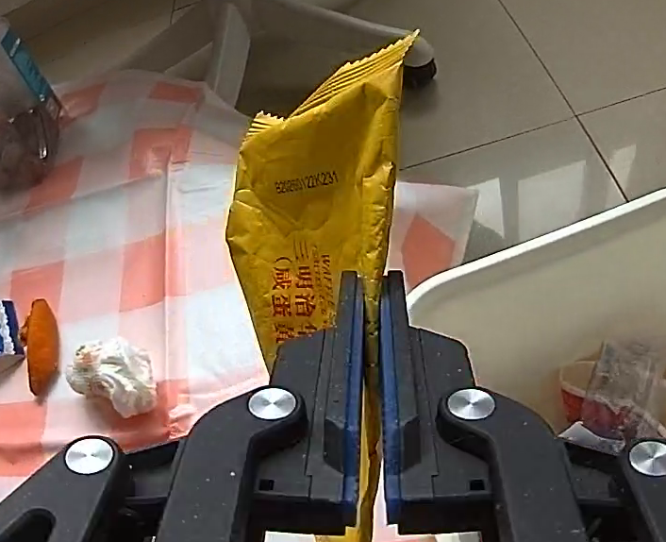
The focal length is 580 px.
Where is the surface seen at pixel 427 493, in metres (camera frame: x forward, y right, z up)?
(0.074, 0.012, -0.030)

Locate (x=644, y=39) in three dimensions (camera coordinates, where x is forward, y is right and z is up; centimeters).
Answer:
(71.7, 46.0, 32.4)

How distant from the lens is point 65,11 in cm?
121.0

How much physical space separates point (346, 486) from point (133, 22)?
1261 mm

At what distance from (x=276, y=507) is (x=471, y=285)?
0.26 meters

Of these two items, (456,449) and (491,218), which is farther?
(491,218)

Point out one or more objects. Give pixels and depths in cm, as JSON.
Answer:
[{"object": "orange peel", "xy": [42, 344], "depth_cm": 35.9}, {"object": "yellow snack wrapper", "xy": [324, 211], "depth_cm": 14.3}]

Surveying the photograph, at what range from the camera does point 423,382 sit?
93mm

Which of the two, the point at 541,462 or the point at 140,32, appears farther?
the point at 140,32

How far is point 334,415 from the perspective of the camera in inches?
3.37

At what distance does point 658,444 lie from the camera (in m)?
0.07

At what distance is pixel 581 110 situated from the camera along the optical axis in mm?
684

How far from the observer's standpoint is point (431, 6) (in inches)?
34.38

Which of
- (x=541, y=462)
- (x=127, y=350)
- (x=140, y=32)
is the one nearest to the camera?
(x=541, y=462)

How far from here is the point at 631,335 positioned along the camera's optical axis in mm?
393

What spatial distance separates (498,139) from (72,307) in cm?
53.8

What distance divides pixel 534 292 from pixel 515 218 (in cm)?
32.1

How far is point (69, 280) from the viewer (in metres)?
0.40
